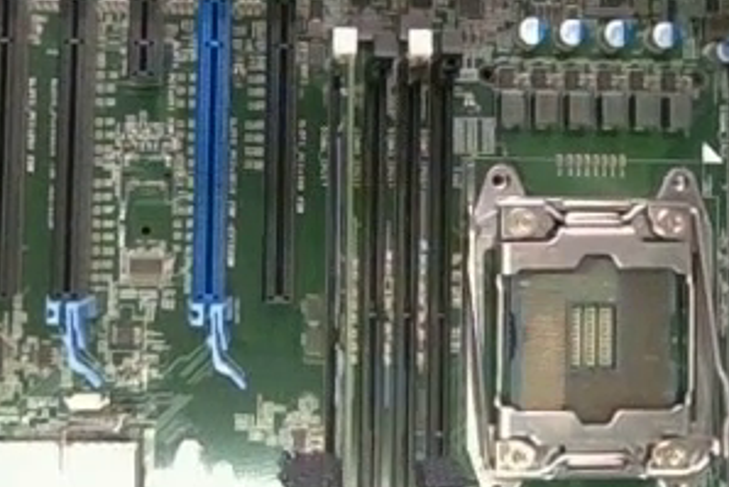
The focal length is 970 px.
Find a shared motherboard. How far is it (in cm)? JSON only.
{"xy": [236, 167], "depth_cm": 29.4}
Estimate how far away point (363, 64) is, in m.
0.29
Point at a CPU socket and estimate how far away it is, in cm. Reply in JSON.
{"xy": [593, 343], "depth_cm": 29.4}
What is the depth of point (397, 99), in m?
0.29
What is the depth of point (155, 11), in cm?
28.8
